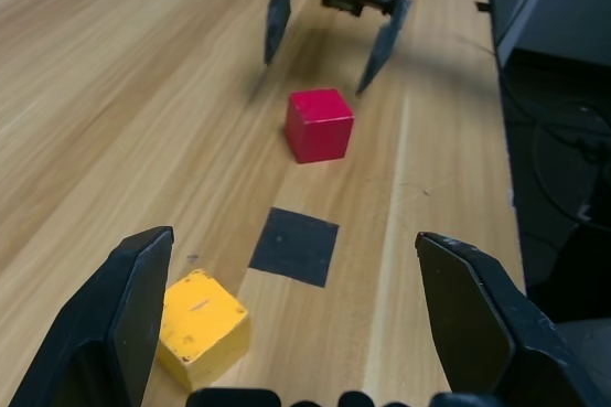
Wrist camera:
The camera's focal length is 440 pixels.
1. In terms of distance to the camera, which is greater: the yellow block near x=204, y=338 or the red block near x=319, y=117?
The red block
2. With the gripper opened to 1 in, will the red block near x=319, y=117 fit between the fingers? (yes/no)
No
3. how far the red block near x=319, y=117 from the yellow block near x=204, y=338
7.3 in
